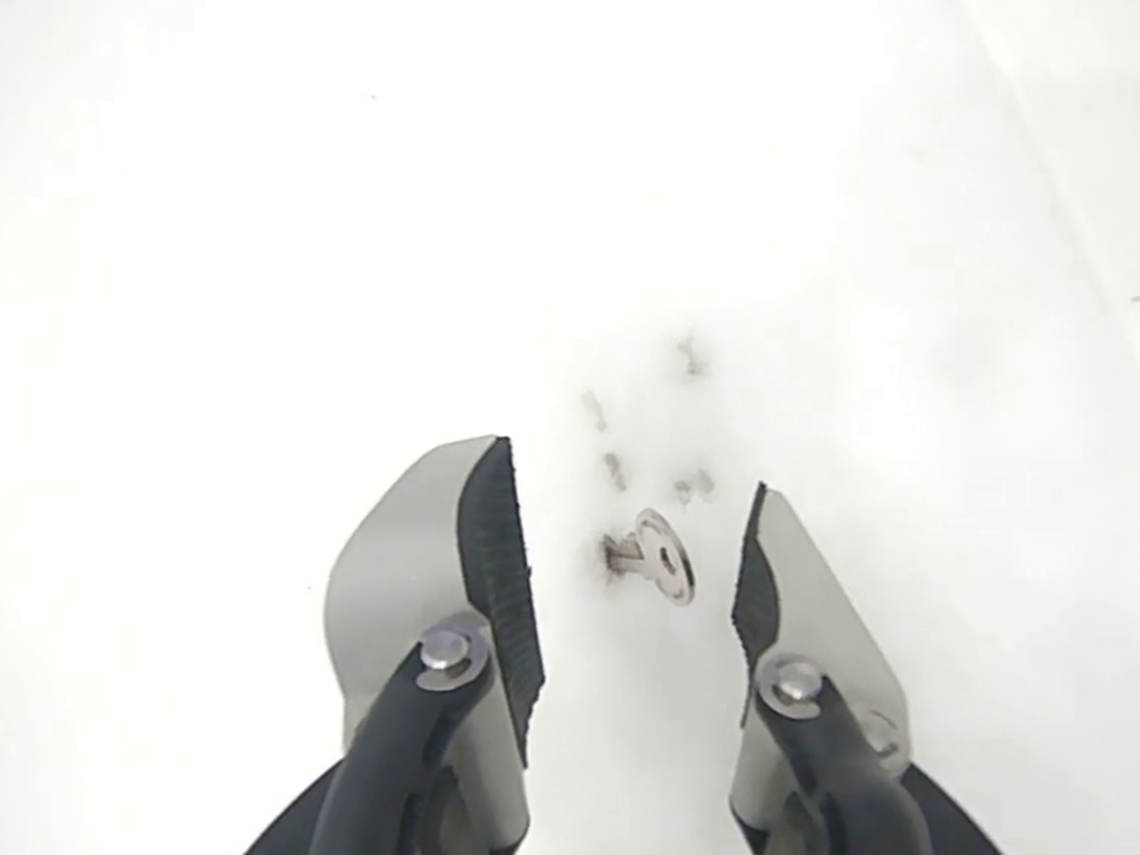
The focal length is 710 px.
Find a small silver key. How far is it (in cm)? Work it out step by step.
Pixel: (653, 555)
Edges: (628, 531), (681, 606)
Apparent size = √((681 − 628)² + (606 − 531)²) = 92 px
Physical size ≈ 2.1 cm
Distance = focal length × physical size / apparent size = 710 × 2.1 / 92 = 16.2 cm
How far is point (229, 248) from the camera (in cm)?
18.6
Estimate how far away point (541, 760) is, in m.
0.171
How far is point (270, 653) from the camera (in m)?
0.189
